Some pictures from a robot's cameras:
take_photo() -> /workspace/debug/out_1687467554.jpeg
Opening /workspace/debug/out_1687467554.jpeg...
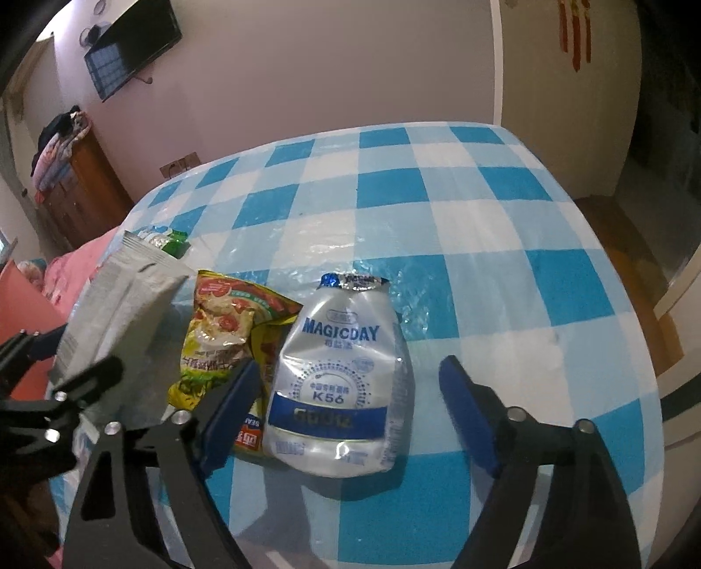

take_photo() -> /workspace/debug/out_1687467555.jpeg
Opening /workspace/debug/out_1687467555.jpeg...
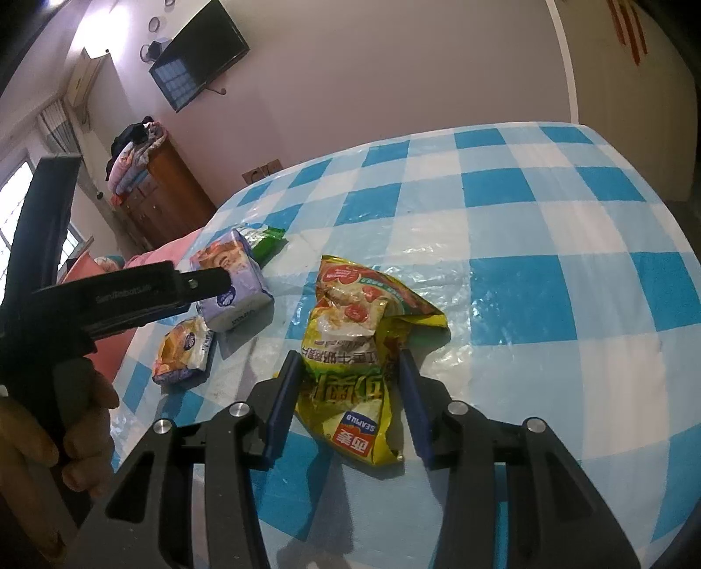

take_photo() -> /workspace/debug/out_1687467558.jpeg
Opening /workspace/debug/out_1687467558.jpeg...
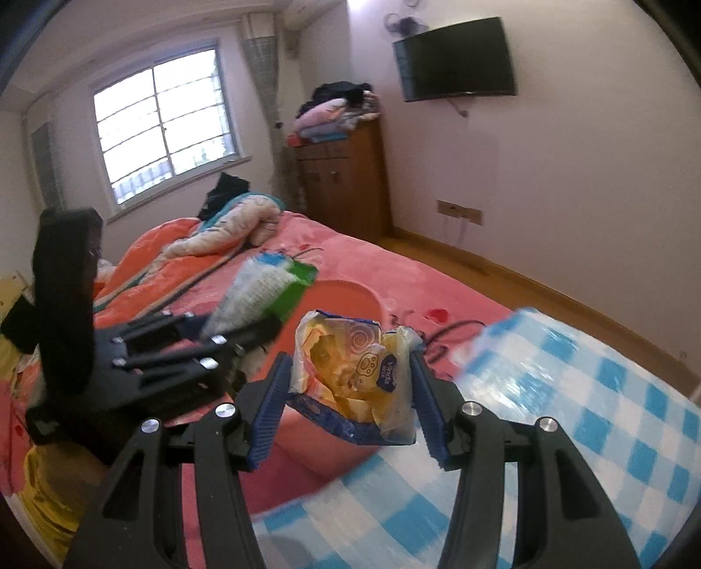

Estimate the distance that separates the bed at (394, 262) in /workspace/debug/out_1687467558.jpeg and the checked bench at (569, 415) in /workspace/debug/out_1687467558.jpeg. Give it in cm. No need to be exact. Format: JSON {"estimate_cm": 65}
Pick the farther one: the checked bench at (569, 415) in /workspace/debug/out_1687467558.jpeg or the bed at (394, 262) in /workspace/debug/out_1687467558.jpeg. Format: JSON {"estimate": "bed"}
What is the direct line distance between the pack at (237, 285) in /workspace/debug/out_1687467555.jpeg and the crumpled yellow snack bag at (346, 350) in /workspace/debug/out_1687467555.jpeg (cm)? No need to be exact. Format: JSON {"estimate_cm": 11}
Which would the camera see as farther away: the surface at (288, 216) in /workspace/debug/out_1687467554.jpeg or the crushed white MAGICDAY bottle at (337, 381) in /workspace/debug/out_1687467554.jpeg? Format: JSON {"estimate": "surface at (288, 216) in /workspace/debug/out_1687467554.jpeg"}
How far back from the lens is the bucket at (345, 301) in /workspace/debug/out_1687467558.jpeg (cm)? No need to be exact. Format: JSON {"estimate_cm": 36}
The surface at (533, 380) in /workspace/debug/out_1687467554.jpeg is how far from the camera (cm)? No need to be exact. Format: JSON {"estimate_cm": 11}
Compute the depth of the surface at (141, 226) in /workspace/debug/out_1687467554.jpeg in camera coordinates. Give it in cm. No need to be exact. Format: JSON {"estimate_cm": 29}
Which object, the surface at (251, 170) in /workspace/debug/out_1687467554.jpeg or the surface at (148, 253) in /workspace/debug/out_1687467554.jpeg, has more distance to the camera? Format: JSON {"estimate": "surface at (251, 170) in /workspace/debug/out_1687467554.jpeg"}
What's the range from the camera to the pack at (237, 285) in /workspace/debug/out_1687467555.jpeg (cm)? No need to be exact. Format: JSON {"estimate_cm": 18}
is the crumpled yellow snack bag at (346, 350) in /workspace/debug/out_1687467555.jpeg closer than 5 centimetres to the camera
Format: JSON {"estimate": false}
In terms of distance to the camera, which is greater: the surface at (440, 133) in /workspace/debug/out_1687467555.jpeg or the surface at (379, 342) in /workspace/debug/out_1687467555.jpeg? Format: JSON {"estimate": "surface at (440, 133) in /workspace/debug/out_1687467555.jpeg"}
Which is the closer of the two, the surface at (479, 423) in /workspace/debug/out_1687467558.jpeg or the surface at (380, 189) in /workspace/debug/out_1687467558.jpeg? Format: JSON {"estimate": "surface at (479, 423) in /workspace/debug/out_1687467558.jpeg"}
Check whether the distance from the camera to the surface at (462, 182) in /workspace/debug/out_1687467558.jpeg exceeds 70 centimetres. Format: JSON {"estimate": true}
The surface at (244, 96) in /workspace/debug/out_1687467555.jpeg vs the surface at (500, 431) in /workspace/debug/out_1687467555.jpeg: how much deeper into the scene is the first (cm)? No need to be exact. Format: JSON {"estimate_cm": 106}
